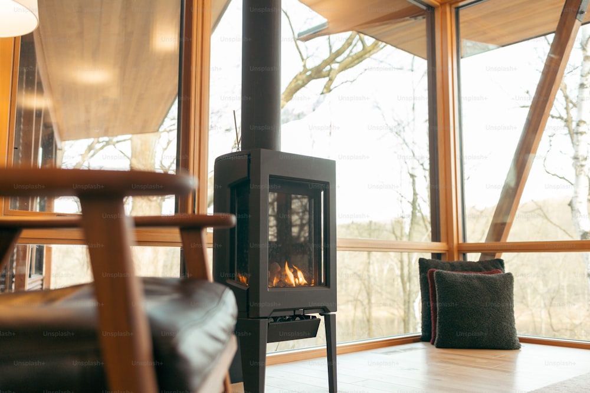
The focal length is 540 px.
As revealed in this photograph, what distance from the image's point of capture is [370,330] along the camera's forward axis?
379 centimetres

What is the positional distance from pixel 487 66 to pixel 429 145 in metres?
0.78

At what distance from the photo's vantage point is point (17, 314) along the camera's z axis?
81 centimetres

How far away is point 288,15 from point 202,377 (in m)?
3.11

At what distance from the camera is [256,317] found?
2.16 metres

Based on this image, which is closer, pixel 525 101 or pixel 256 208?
pixel 256 208

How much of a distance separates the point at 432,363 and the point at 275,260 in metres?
1.24

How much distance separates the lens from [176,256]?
9.05 feet

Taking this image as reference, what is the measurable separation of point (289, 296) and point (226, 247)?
0.36 meters

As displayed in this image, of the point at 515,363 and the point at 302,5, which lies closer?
the point at 515,363

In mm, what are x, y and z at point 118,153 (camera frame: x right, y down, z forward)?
(-874, -214, 2691)

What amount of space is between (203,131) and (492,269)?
2.24m

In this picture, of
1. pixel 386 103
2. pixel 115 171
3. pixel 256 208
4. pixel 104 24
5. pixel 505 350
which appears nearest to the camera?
pixel 115 171

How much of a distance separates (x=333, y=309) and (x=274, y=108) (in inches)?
36.6

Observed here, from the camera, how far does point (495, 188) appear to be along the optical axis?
4.22 meters

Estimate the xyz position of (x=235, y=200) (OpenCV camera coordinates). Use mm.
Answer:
(-260, 18, 2379)

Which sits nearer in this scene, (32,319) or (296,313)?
(32,319)

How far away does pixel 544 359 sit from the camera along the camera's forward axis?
10.2ft

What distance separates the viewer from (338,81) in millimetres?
3773

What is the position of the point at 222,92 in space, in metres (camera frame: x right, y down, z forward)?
(-0.42, -0.59, 3.11)

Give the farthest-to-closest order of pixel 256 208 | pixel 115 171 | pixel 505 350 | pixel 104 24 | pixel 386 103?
pixel 386 103 → pixel 505 350 → pixel 104 24 → pixel 256 208 → pixel 115 171

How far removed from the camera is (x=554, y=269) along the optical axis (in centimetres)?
383

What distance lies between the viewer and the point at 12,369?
78cm
